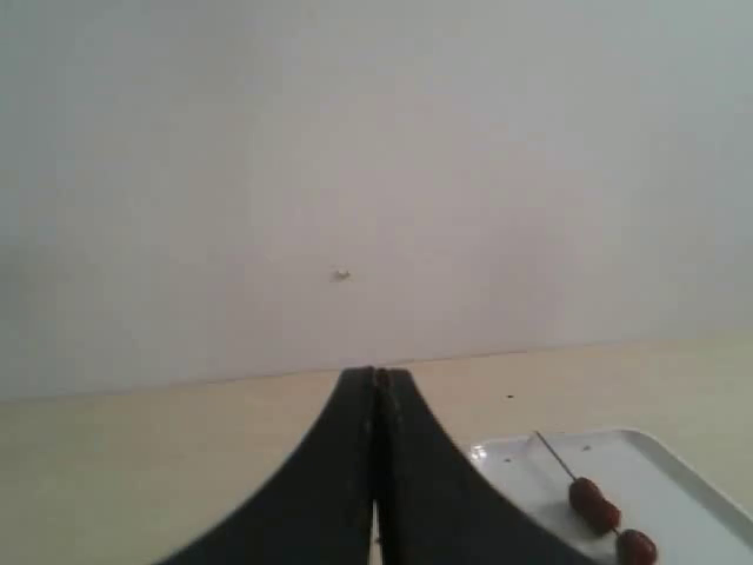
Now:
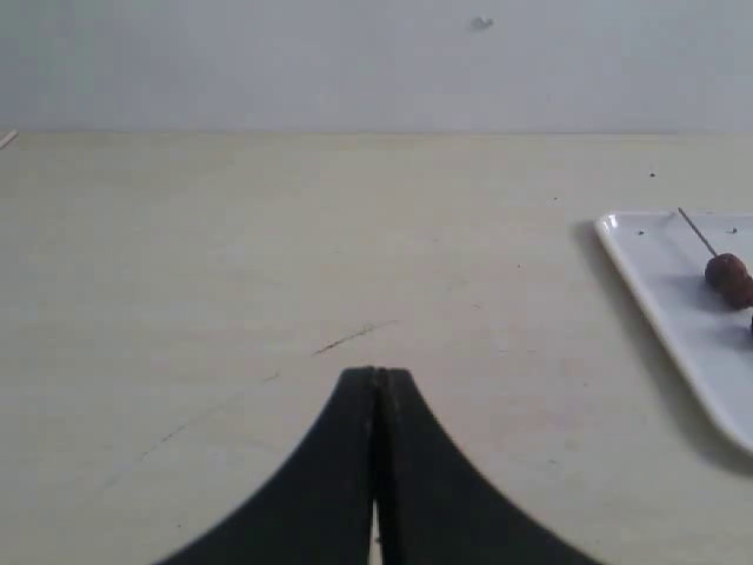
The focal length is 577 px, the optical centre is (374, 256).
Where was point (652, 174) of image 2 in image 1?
[509, 396]
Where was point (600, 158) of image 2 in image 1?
[463, 384]
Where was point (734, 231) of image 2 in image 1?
[588, 448]
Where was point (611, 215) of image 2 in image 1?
[478, 446]
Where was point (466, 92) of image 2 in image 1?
[336, 334]
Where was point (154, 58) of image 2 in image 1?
[18, 333]
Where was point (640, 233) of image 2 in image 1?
[507, 461]
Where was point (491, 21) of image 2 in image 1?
[348, 273]
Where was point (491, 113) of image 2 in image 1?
[361, 350]
